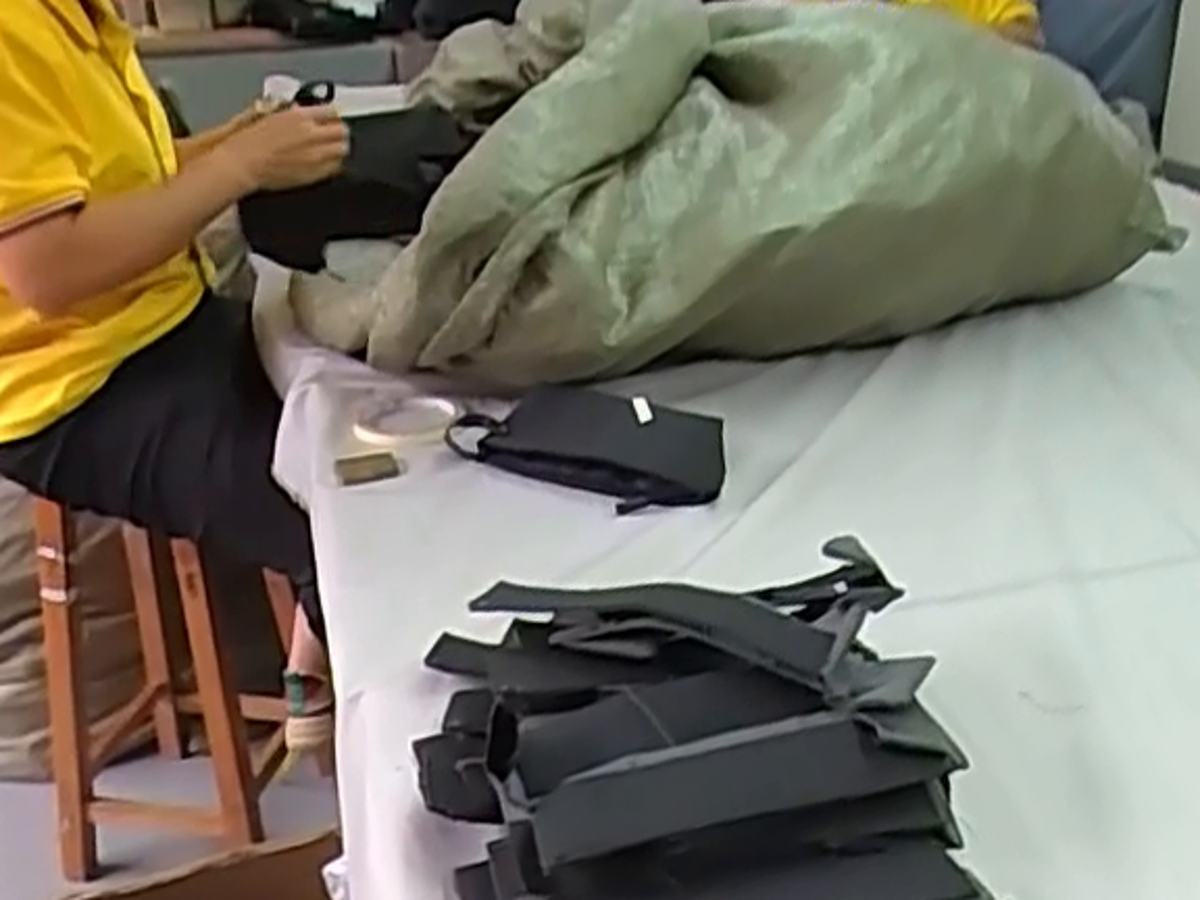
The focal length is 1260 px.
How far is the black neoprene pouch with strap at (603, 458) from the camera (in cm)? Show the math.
Edges: (456, 418), (721, 492)
Physical size ≈ 21.6 cm
Apparent size = √((721 - 456)² + (492 - 418)²) = 275 px
Distance = focal length × physical size / apparent size = 1260 × 21.6 / 275 = 99.0 cm
